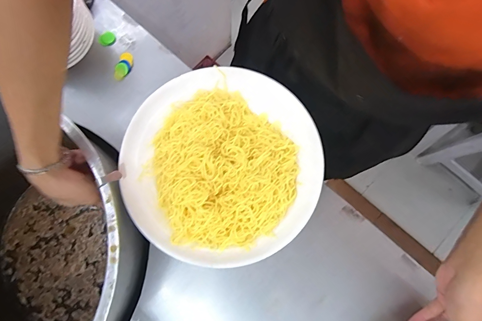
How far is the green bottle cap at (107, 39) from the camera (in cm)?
58.5
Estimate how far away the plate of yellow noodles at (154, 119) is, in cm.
45.3
